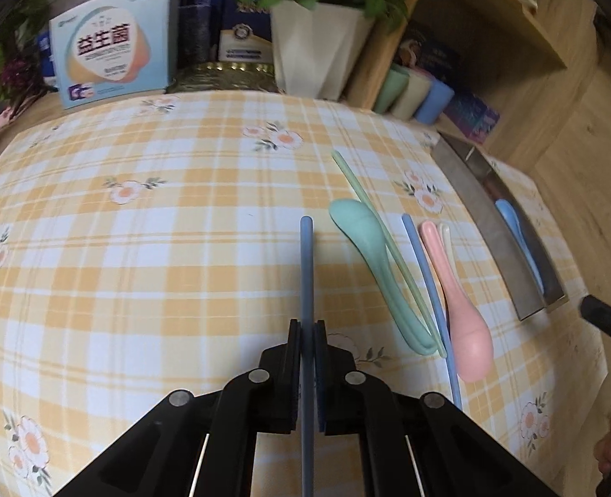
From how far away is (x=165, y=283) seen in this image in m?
0.151

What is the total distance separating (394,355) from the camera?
0.158 m

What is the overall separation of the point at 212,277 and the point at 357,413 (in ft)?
0.421

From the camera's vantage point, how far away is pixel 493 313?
7.83 inches

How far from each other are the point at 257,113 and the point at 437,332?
1.028ft

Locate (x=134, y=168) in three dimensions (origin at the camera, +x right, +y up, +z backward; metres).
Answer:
(-0.165, 0.079, -0.202)

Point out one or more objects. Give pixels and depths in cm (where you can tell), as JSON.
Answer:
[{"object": "pink spoon", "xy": [463, 317], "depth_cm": 17.1}, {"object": "light blue box", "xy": [115, 45]}, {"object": "white flower pot", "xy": [312, 49], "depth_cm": 30.1}, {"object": "green spoon", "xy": [375, 267], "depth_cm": 18.7}, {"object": "cream spoon", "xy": [446, 240], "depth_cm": 23.3}, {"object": "blue chopstick", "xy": [306, 271], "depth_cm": 16.2}]

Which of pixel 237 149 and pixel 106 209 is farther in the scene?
pixel 237 149

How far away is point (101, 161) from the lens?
0.200m

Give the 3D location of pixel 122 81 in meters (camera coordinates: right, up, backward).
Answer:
(-0.346, 0.324, -0.318)

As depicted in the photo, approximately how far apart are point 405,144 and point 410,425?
1.205ft

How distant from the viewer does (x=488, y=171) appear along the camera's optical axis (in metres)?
0.316

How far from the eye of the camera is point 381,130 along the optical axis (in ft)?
1.126

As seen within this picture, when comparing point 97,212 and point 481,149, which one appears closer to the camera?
point 97,212

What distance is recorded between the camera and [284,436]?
4.58 inches

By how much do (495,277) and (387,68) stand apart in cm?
33.3

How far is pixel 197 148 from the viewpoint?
233 mm

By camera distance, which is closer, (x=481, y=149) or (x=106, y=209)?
(x=106, y=209)
